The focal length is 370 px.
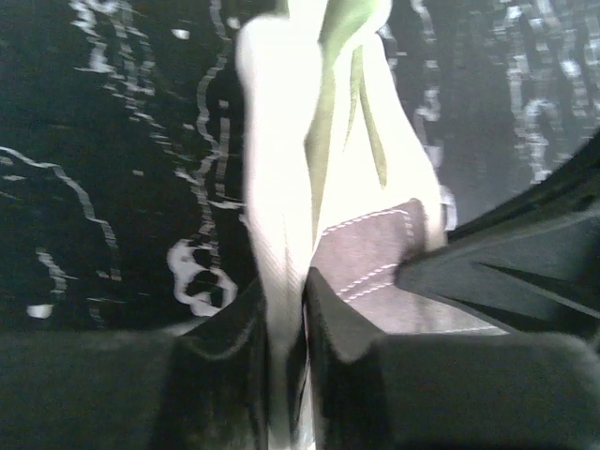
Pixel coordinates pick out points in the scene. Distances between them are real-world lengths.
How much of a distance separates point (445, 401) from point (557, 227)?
5.44 inches

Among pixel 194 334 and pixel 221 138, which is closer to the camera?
pixel 194 334

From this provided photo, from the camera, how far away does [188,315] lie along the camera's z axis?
16.6 cm

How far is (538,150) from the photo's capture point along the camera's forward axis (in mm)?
318

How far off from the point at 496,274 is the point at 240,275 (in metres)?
0.114

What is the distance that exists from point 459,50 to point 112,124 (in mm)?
235

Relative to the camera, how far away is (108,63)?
144 mm

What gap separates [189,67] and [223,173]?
49 mm

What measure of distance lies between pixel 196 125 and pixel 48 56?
0.191 feet

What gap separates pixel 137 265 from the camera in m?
0.153

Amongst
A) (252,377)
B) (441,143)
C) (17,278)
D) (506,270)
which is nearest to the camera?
(252,377)

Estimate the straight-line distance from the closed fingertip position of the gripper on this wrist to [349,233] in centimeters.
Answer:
3.3

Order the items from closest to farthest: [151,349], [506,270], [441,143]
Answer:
[151,349] < [506,270] < [441,143]

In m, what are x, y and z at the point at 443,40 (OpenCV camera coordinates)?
(0.102, -0.127, 0.247)

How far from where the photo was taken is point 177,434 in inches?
1.47

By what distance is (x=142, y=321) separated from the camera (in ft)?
0.509

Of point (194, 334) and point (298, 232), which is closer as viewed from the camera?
point (194, 334)

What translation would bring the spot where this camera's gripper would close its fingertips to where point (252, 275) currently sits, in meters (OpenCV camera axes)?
(-0.019, 0.004, 0.032)

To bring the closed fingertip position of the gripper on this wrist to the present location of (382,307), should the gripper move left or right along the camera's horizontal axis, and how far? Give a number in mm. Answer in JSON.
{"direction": "right", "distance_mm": 45}

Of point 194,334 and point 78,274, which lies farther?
point 78,274

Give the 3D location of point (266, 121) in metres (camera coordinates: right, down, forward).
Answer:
(-0.011, -0.046, 0.157)

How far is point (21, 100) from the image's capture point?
0.428 feet

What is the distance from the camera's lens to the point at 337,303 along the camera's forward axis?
102 mm

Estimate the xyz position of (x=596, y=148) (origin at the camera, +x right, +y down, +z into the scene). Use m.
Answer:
(0.122, -0.032, 0.146)

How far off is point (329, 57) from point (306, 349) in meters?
0.133

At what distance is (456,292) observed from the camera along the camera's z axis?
16.8 cm

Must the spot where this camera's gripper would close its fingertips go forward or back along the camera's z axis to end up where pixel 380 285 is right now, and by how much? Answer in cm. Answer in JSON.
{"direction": "forward", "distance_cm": 2.5}
